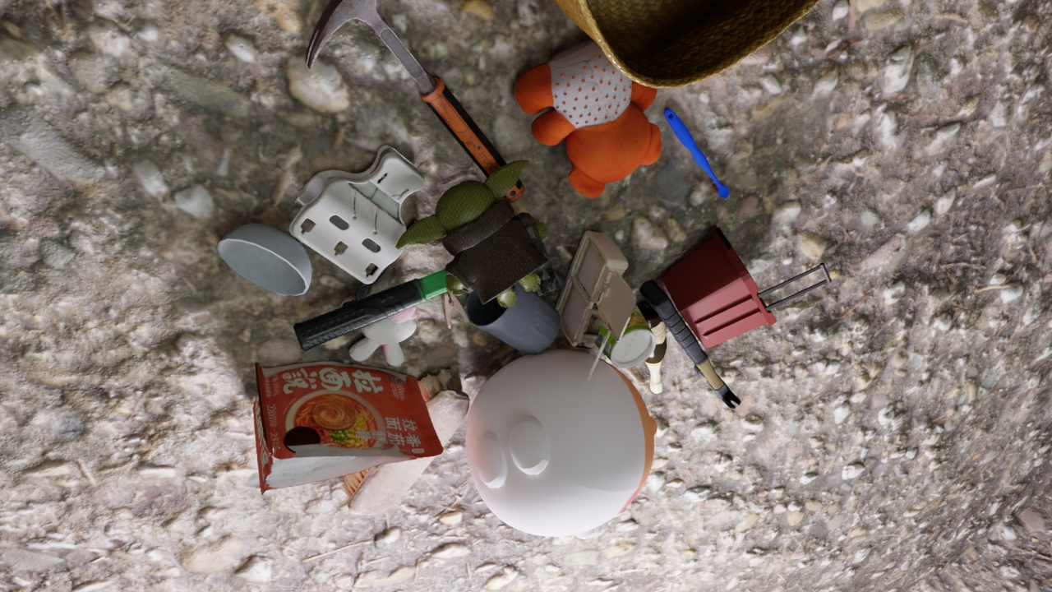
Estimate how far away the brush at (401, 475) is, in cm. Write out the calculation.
Edges: (458, 378), (353, 514)
Real size across the view ≈ 25.2 cm
Apparent size = √((458 − 353)² + (514 − 378)²) = 172 px
Focal length ≈ 750 px
Distance from the camera = focal length × real size ÷ apparent size = 750 × 25.2 ÷ 172 = 109.9 cm
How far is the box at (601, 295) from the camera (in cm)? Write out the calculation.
Edges: (611, 238), (572, 346)
Real size across the view ≈ 15.1 cm
Apparent size = √((611 − 572)² + (346 − 238)²) = 115 px
Distance from the camera = focal length × real size ÷ apparent size = 750 × 15.1 ÷ 115 = 98.5 cm
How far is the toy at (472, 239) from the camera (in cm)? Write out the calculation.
Edges: (400, 248), (524, 213)
Real size across the view ≈ 15.1 cm
Apparent size = √((524 − 400)² + (248 − 213)²) = 129 px
Distance from the camera = focal length × real size ÷ apparent size = 750 × 15.1 ÷ 129 = 87.8 cm
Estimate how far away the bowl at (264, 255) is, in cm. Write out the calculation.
Edges: (219, 241), (309, 286)
Real size across the view ≈ 11.3 cm
Apparent size = √((309 − 219)² + (286 − 241)²) = 101 px
Distance from the camera = focal length × real size ÷ apparent size = 750 × 11.3 ÷ 101 = 83.9 cm
